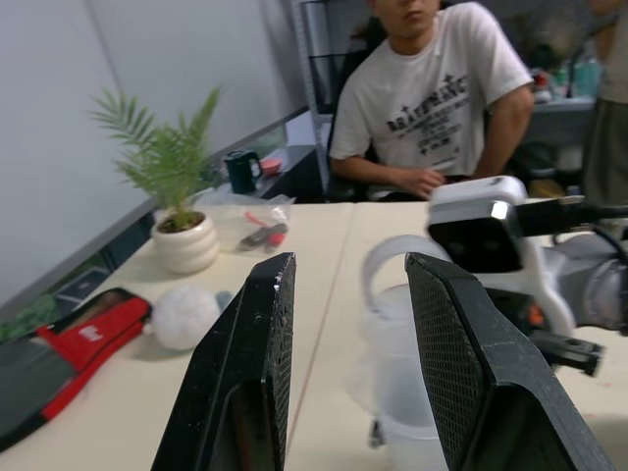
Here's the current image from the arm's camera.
As seen in the photo, which lies farther from the camera: the seated person at (432, 93) or the surface at (271, 290)?
The seated person at (432, 93).
Is distance camera to the surface at (411, 121) smaller than 60 cm?
Nope.
Which one is closer up, the surface at (153, 179) or the surface at (417, 130)?
The surface at (153, 179).
What is the direct line distance between the seated person at (432, 93) and the surface at (234, 338)?
107.3 cm.
Find the depth of the surface at (234, 338).
6.6 cm.
Estimate how far from the lens the surface at (73, 247) is.
79.0 cm.
